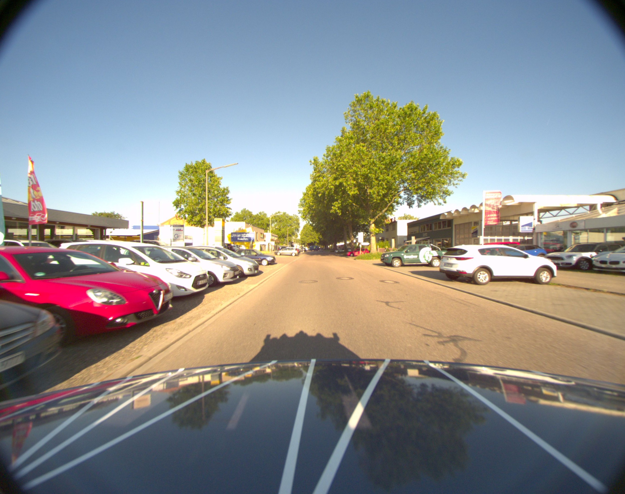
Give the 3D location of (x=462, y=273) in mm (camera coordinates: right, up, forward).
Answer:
(6100, -977, 8992)

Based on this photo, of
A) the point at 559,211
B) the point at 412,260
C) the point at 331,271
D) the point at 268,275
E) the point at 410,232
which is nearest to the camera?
the point at 268,275

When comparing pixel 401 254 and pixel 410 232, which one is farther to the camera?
pixel 410 232

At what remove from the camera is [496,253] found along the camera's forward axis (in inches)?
358

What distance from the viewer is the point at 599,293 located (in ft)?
25.6

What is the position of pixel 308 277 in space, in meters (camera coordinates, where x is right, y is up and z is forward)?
(-0.27, -1.52, 11.86)

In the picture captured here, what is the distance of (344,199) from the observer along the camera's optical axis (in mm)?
25787

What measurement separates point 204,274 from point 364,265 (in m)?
16.0

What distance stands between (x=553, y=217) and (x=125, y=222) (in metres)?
42.2

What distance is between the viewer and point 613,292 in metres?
7.98

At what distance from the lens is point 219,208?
33588 mm

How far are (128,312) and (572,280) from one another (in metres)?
17.0

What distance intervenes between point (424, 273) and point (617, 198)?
20726 mm

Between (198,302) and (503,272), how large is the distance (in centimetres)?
1146

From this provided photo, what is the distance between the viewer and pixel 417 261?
17.1m

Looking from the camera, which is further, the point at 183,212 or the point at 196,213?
the point at 196,213

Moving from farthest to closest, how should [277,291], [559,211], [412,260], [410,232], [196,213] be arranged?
[410,232] > [196,213] > [559,211] > [412,260] > [277,291]

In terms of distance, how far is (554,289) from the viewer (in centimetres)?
890

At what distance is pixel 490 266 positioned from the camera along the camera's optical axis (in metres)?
8.93

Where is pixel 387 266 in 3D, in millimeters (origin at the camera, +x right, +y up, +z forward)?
(6242, -1439, 18648)

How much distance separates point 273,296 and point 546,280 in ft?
36.6

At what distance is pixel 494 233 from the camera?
25.9 m

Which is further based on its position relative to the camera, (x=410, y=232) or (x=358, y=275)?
(x=410, y=232)
